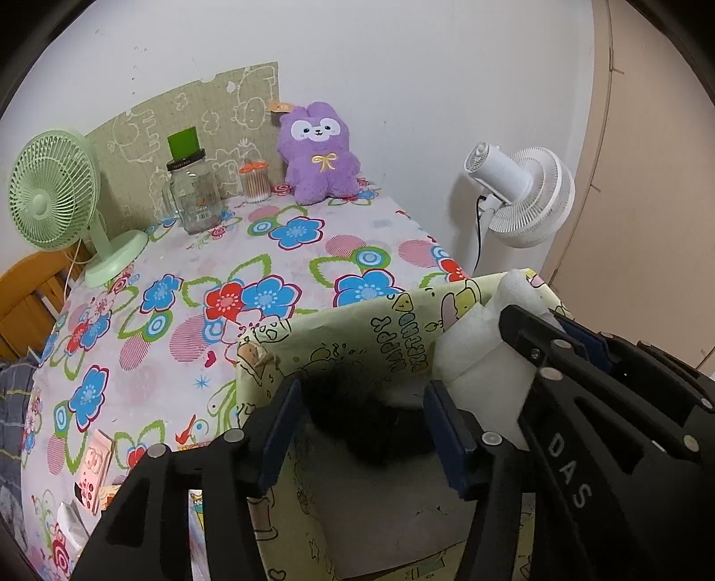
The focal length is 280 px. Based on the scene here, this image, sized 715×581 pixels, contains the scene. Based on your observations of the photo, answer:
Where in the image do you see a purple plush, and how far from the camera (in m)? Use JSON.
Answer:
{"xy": [320, 152], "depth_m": 0.413}

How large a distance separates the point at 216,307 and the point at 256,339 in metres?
0.192

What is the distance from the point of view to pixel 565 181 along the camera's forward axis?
438mm

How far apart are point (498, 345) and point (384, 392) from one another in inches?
3.50

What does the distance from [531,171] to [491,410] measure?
0.651 metres

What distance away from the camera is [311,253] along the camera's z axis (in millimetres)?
348

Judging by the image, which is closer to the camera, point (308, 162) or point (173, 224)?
point (308, 162)

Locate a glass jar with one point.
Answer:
(195, 197)

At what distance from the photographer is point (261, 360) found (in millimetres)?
132

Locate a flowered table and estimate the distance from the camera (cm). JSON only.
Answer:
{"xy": [201, 286], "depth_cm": 31.4}

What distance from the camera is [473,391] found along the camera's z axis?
145mm

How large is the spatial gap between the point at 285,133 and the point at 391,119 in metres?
0.258

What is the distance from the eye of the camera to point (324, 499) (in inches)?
5.86

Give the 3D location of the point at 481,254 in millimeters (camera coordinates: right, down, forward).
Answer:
(470, -223, 977)

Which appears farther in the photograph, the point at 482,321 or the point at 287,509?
the point at 482,321

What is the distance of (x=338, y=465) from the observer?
0.546ft

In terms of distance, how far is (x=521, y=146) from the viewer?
0.646 m

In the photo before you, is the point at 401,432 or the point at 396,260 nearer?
the point at 401,432

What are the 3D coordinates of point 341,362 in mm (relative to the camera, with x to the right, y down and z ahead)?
(-12, 30, 163)

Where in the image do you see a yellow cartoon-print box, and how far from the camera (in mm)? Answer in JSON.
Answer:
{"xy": [358, 331], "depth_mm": 151}

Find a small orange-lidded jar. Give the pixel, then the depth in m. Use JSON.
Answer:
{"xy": [256, 181], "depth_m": 0.450}

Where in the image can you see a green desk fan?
(54, 192)

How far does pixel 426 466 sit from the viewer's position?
166mm
